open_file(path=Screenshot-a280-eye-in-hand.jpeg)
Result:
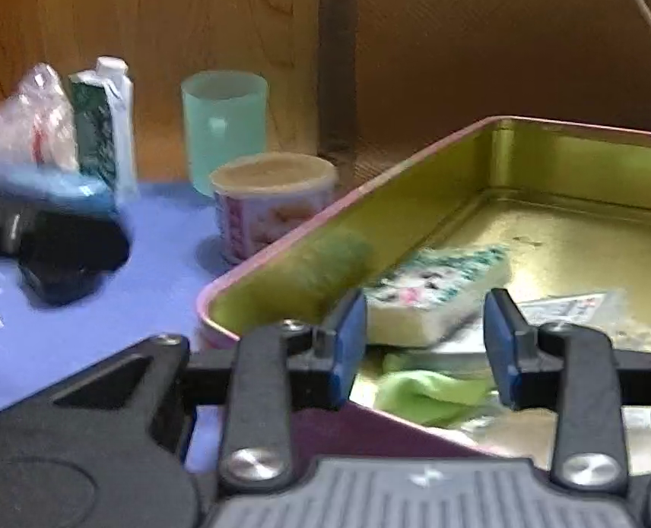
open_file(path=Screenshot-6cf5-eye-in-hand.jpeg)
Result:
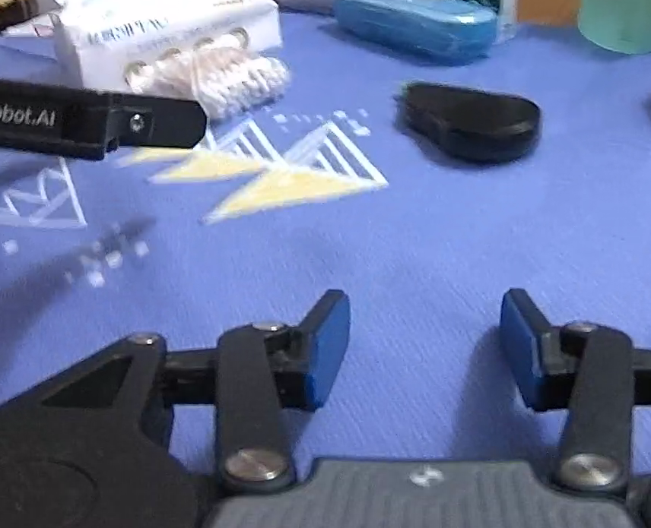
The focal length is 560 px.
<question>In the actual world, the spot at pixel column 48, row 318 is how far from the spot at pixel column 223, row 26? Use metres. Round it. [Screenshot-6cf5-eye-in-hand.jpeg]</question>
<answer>The distance is about 0.25 m.</answer>
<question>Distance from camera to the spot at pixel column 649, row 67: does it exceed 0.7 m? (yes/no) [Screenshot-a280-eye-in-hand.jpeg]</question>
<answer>No.</answer>
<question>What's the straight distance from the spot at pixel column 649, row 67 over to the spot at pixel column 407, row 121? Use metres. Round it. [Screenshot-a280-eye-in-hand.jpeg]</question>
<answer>Close to 0.25 m.</answer>
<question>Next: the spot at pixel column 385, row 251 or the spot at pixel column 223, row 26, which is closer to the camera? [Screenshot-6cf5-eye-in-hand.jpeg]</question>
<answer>The spot at pixel column 385, row 251 is the nearer one.</answer>
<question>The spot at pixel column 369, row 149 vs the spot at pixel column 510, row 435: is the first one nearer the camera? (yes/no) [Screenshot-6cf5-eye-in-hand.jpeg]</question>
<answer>No.</answer>
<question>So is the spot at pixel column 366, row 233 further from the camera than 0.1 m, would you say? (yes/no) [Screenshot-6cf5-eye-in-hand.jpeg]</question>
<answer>Yes.</answer>
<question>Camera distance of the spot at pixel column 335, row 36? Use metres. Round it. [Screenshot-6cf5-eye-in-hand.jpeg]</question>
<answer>That's 0.41 m.</answer>
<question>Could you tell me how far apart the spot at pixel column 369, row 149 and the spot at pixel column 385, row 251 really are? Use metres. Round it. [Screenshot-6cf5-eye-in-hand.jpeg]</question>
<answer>My estimate is 0.08 m.</answer>
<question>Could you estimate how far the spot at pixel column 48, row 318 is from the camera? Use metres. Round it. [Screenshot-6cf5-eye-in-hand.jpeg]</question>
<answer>Depth: 0.19 m.</answer>
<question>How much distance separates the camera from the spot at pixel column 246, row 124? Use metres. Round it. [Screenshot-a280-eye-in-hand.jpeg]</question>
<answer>Estimated at 0.48 m.</answer>
